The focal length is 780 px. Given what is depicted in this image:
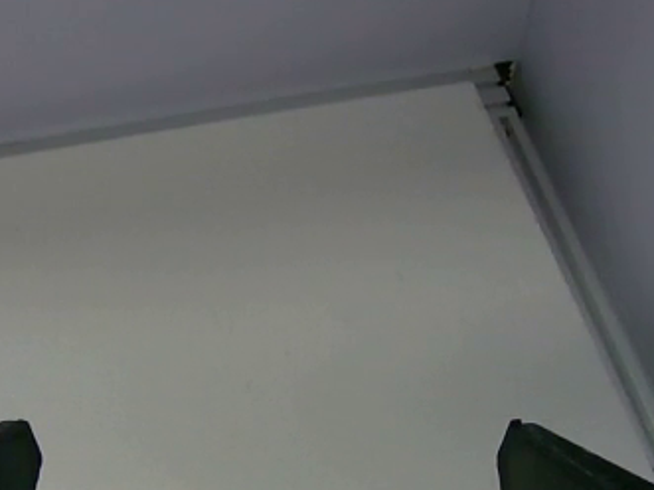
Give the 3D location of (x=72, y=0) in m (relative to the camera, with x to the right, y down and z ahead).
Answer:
(-0.210, -0.200, 0.648)

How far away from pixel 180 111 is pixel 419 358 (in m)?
0.339

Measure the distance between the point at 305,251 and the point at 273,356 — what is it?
4.00 inches

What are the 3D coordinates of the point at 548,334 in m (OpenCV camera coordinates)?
(0.165, 0.068, 0.593)

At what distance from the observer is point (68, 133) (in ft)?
2.386

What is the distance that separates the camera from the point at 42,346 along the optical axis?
0.583 m

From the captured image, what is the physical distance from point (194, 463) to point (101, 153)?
32.2 cm

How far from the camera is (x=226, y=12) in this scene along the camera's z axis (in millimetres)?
691

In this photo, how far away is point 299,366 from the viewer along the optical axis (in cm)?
57.4

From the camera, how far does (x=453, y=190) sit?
681mm

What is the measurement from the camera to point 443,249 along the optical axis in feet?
2.105

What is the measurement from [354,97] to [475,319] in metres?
0.268

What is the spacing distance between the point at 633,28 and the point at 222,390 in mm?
393

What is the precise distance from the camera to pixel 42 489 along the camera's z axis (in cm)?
51.1

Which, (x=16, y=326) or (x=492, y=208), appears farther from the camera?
(x=492, y=208)

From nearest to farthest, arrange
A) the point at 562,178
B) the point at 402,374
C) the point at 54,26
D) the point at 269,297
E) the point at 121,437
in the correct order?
1. the point at 121,437
2. the point at 402,374
3. the point at 269,297
4. the point at 54,26
5. the point at 562,178

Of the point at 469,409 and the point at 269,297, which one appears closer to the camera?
the point at 469,409

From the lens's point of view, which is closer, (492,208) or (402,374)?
(402,374)

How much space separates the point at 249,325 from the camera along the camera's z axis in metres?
0.596

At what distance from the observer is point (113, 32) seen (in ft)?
2.232

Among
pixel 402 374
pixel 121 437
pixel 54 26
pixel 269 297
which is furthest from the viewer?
pixel 54 26

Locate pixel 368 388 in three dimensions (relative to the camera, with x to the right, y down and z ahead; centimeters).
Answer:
(3.0, 10.4, 56.4)

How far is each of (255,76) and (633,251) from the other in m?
0.368
